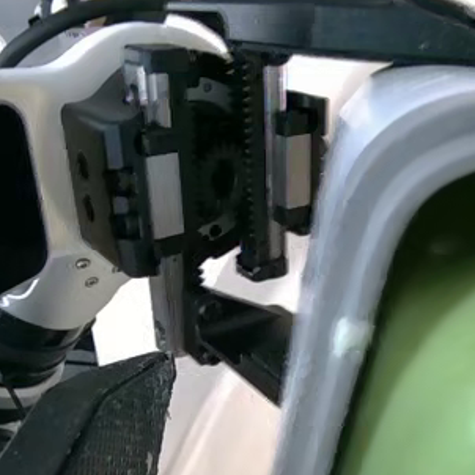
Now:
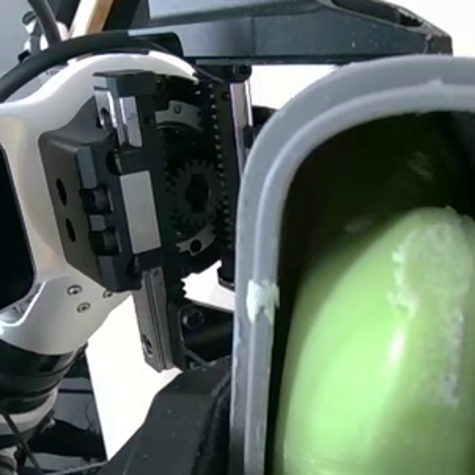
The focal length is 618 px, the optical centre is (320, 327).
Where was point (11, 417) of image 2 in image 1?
[16, 391]
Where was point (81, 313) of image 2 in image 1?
[88, 288]
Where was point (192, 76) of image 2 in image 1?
[226, 54]
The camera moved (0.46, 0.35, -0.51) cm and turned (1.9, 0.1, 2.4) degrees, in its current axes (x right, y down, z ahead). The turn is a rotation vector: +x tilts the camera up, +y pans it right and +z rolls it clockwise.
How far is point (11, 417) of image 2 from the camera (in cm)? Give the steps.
In image 1: (16, 391)
Lens distortion: small
Without the rotation = (16, 391) rotated by (-1.9, -0.1, -2.4) degrees = (17, 425)
Disparity in y = 425 - 417 = 8 px, too small to triangulate
Depth ≈ 28.3 cm
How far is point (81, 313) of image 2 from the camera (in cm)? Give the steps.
In image 1: (88, 288)
Lens distortion: small
Without the rotation = (88, 288) rotated by (-1.9, -0.1, -2.4) degrees = (86, 318)
Disparity in x = 86 - 81 = 5 px, too small to triangulate
Depth ≈ 25.7 cm
